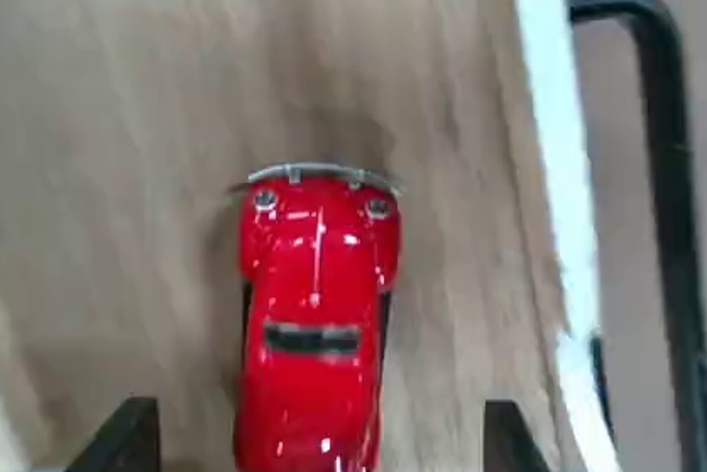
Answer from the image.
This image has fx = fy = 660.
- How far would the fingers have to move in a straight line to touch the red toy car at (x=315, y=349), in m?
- approx. 0.016 m
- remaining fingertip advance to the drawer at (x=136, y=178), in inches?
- approx. 1.7 in
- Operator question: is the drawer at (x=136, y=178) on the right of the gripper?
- no
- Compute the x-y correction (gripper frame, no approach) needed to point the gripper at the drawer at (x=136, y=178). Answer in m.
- 0.058 m to the left, then 0.054 m up
